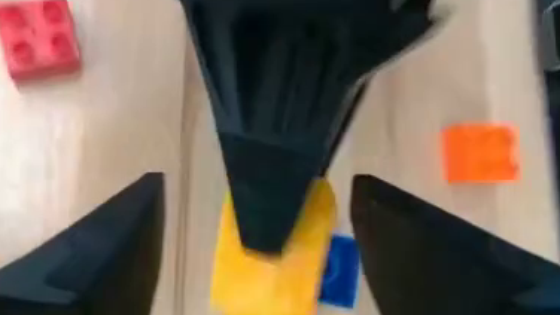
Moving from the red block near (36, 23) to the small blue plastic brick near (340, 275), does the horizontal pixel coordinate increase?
yes
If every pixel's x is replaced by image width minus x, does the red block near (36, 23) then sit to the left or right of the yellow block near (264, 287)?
right
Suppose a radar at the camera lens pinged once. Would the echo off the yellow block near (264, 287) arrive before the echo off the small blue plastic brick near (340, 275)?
yes
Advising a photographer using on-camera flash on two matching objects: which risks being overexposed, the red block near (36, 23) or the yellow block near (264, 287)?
the yellow block
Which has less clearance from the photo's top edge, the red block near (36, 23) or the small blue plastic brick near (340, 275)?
the red block
